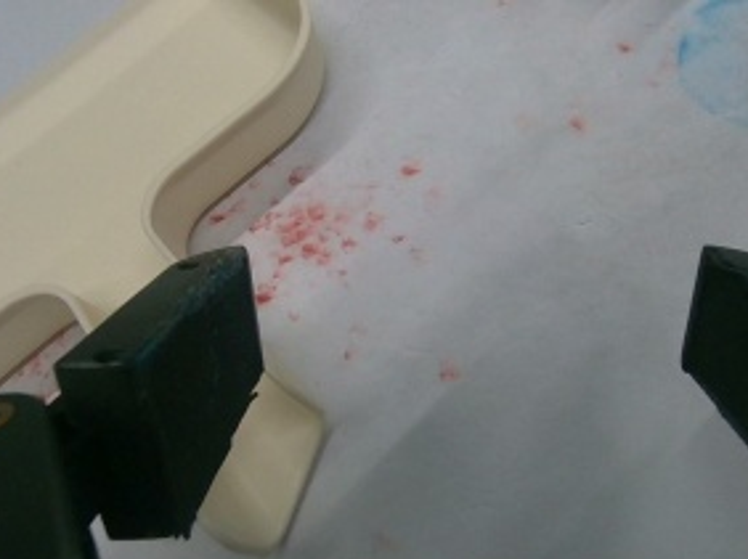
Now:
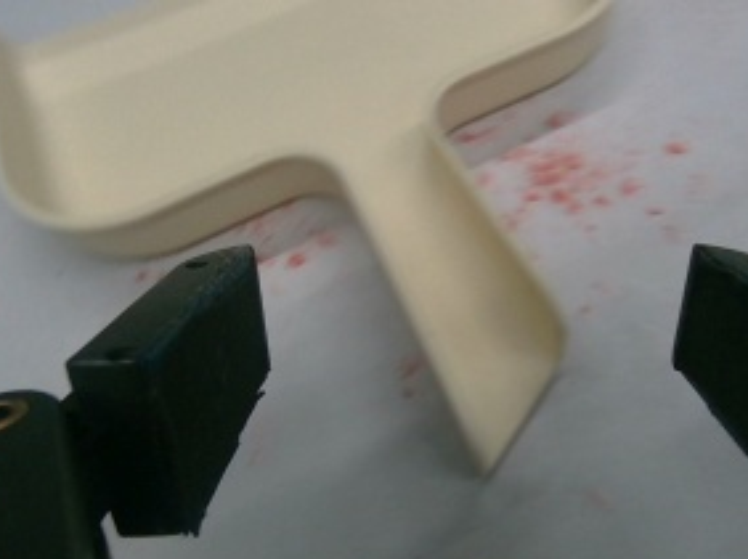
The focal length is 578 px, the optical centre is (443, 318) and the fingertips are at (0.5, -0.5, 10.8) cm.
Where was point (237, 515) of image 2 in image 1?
out of view
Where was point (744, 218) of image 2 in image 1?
[481, 220]
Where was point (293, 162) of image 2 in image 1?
[34, 301]
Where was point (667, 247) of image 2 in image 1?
[414, 270]
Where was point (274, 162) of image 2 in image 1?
[12, 308]
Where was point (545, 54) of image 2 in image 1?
[264, 114]
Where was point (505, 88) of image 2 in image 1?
[241, 159]
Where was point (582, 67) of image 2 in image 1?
[313, 114]
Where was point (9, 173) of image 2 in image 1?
out of view
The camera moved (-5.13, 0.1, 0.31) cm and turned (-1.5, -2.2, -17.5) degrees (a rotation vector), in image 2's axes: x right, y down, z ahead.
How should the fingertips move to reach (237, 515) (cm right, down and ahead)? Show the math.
In image 1: out of view, so can't triangulate
Depth ≈ 12.0 cm
Right of the camera = (x − centre x) × depth / focal length = (237 − 443) × 12.0 / 578 = -4.3 cm
Down from the camera = (y − centre y) × depth / focal length = (515 − 318) × 12.0 / 578 = 4.1 cm
From the fingertips = (right, down, depth) − fingertips = (-4.3, 4.1, 12.0) − (0.5, -0.5, 10.8) = (-4.8, 4.6, 1.2) cm
Would closing now pinch that exact spot? no
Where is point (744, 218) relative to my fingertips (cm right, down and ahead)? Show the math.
In image 1: (481, 220)
Lens distortion: small
Without the rotation = (481, 220) rotated by (1.5, 2.2, 17.5) degrees = (534, 224)
Disparity in x = 534 − 744 = -210 px
Pixels from centre = 534 − 443 = 91 px
Depth = (focal length × move right − pixels from centre × move ahead) / disparity = (578 × (-5.13) − 91 × 0.31) / (-210) = (-2965.14 − 28.21) / (-210) = -2993.35 / (-210) = 14.3 cm
Right of the camera = (x − centre x) × depth / focal length = (744 − 443) × 14.3 / 578 = 7.4 cm
Down from the camera = (y − centre y) × depth / focal length = (218 − 318) × 14.3 / 578 = -2.5 cm
From the fingertips = (right, down, depth) − fingertips = (7.4, -2.5, 14.3) − (0.5, -0.5, 10.8) = (6.9, -2.0, 3.5) cm
Would closing now pinch that exact spot? no
